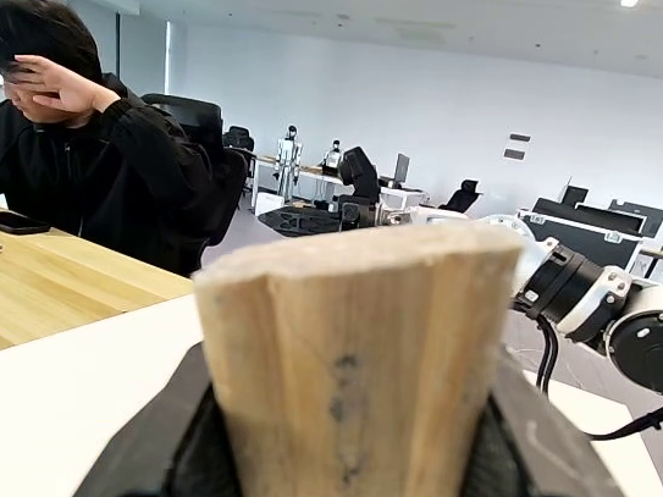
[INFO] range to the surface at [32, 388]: 35.6 cm
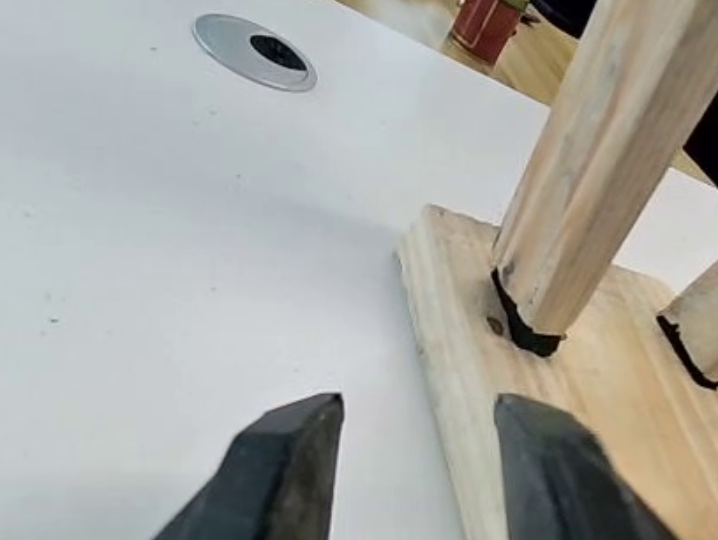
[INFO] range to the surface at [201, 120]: 22.2 cm
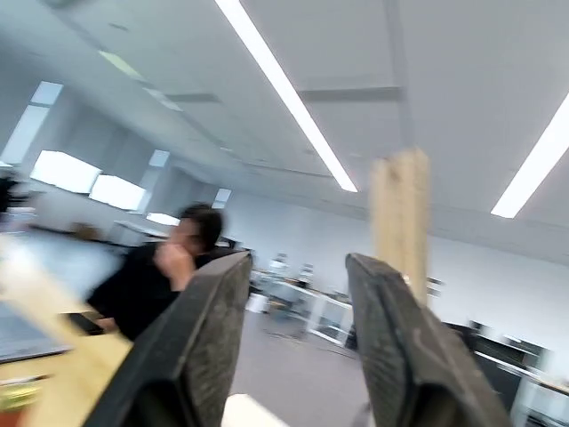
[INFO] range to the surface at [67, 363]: 62.5 cm
